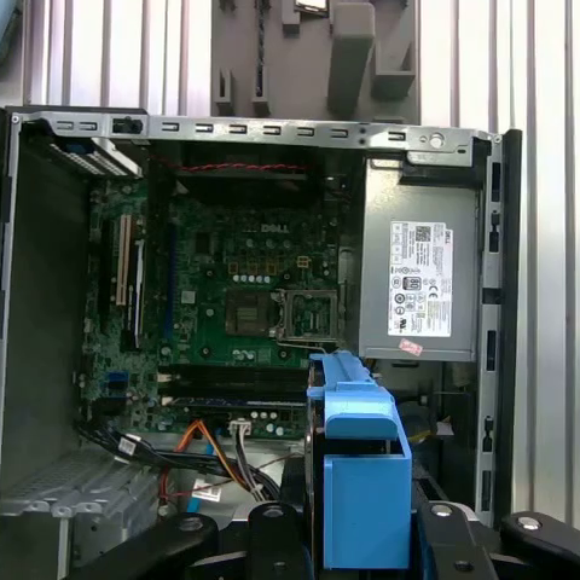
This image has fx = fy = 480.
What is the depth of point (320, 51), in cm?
48.4
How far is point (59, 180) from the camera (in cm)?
41.0
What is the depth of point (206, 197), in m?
0.407
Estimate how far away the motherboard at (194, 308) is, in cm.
46.3
